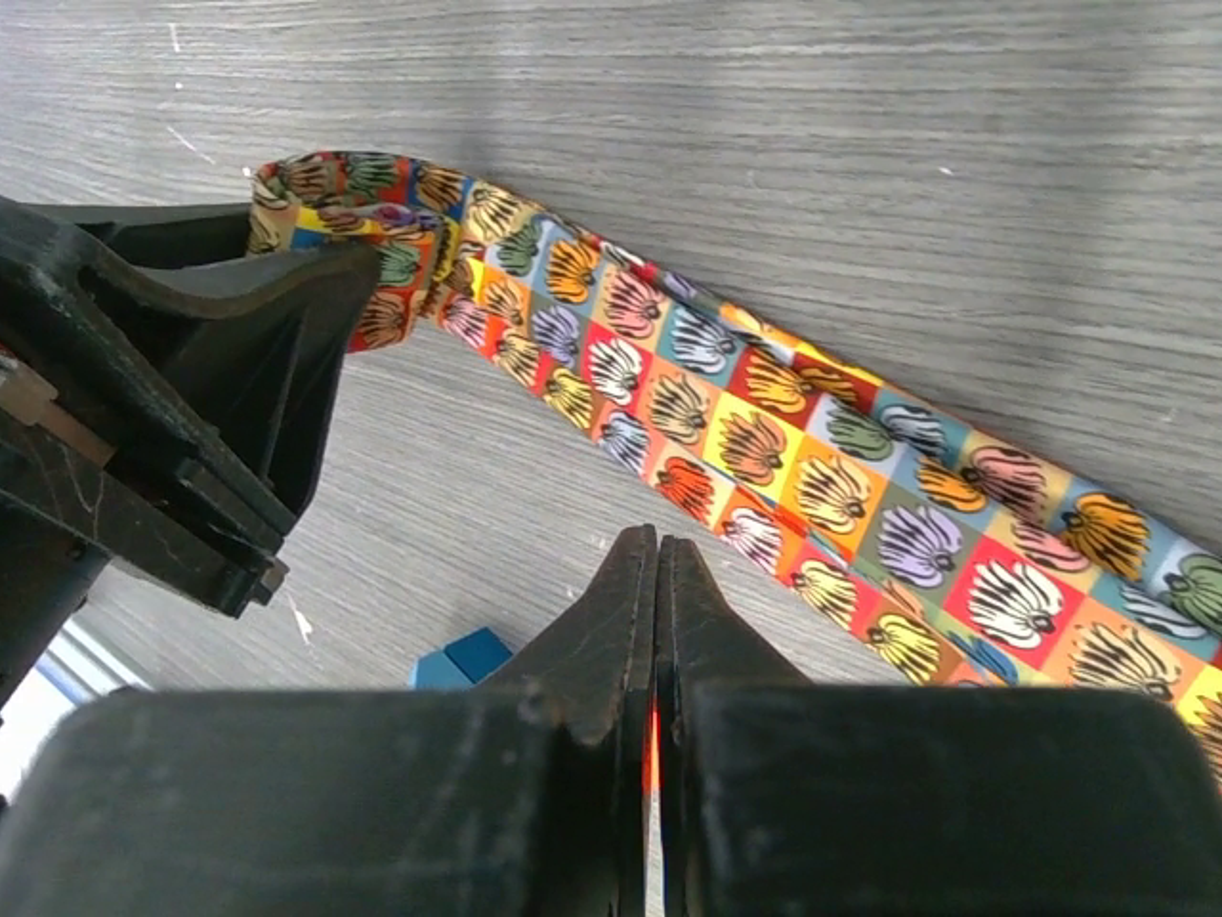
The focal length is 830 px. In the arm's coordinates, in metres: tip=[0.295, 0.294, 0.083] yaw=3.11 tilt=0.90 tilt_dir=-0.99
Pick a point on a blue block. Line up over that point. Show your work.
Blue block: at (480, 640)
Spot straight below the gripper: (803, 495)
Offset right in the picture ≈ -0.122 m
Offset up in the picture ≈ -0.069 m
Picture right, in the arm's axes = (cos(yaw), sin(yaw)) = (cos(3.11), sin(3.11)) = (-1.000, 0.032)
Picture up, in the arm's axes = (-sin(yaw), cos(yaw)) = (-0.032, -1.000)
Move = offset right × picture right + offset up × picture up = -0.122 × (-1.000, 0.032) + (-0.069) × (-0.032, -1.000) = (0.124, 0.065) m
New position = tip + move = (0.295, 0.294) + (0.124, 0.065) = (0.419, 0.359) m
Length of the move = √(0.124² + 0.065²) = 0.140 m
Already lined up (within 0.02 m)? 0.140 ≥ 0.02, so no
